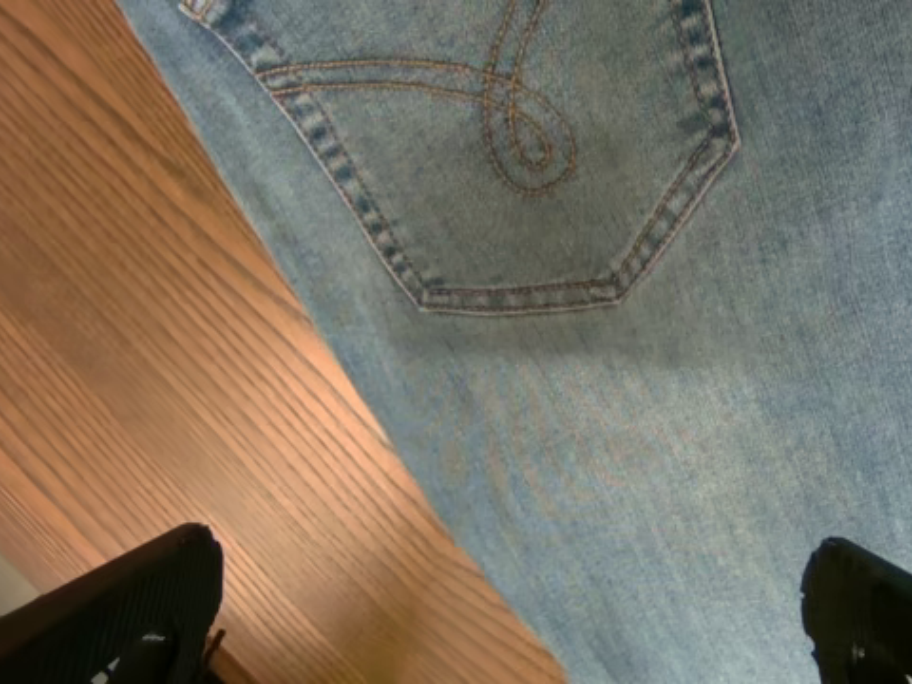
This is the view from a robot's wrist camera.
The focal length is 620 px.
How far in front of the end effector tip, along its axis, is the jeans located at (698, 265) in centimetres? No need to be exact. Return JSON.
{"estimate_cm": 13}
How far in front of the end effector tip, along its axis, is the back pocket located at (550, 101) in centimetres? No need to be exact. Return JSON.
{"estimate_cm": 14}
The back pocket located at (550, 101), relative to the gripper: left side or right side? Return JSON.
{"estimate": "right"}
